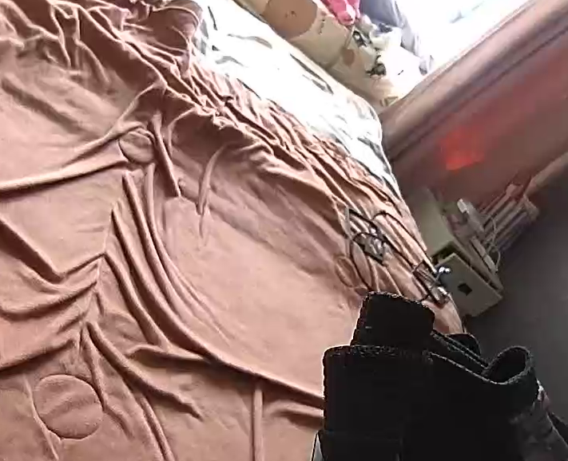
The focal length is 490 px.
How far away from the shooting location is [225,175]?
67.3cm

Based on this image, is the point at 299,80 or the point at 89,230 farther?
the point at 299,80

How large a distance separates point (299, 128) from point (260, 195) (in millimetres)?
326

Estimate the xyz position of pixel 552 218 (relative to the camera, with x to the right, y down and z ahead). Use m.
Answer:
(1.144, -0.089, 1.908)

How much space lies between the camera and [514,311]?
5.975ft

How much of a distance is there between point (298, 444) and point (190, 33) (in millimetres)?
646

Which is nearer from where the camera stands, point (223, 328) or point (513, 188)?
point (223, 328)

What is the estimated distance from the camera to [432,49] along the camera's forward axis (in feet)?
6.078

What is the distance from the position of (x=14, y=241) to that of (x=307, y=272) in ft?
1.413

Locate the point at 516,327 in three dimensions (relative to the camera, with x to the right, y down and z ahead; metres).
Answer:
(0.926, 0.369, 1.788)

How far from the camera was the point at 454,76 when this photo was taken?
1511mm

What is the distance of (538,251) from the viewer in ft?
6.170

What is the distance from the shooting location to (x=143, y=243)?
48.5 cm

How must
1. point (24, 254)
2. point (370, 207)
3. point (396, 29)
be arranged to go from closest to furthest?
point (24, 254) < point (370, 207) < point (396, 29)

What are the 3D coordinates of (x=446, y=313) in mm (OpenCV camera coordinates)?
(310, 156, 899)

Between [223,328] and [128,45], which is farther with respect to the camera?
[128,45]

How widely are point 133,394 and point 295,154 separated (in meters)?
0.613

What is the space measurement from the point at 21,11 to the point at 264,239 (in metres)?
0.461

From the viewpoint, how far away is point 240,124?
2.631 ft

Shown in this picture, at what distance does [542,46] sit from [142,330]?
162.0 centimetres

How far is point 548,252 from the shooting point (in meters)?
1.842

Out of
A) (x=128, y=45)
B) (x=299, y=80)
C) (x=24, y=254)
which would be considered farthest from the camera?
(x=299, y=80)

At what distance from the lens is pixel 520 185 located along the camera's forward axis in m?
1.896
